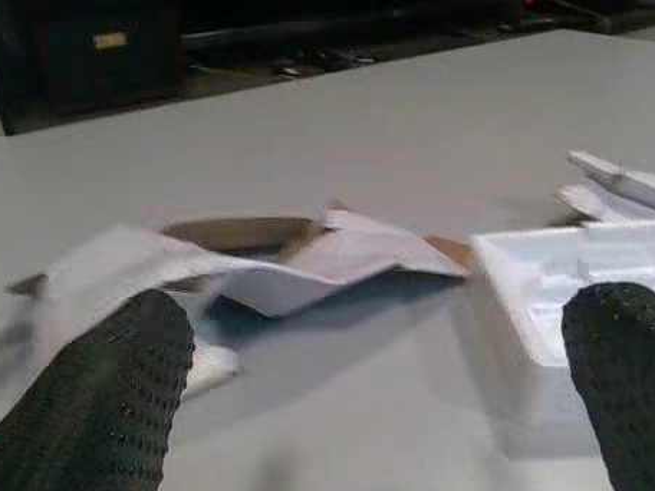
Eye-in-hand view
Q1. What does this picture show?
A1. Two dark, textured gripper fingers reach over a pale tabletop with a white tray and some torn or folded white and brown material that looks like paper or cardboard.

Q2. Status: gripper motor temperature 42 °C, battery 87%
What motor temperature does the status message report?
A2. The reported motor temperature is 42 °C.

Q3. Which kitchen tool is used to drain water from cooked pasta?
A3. A colander

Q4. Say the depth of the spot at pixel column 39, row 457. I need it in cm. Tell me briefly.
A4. In this image, the depth of the spot at pixel column 39, row 457 is roughly 6.0cm.

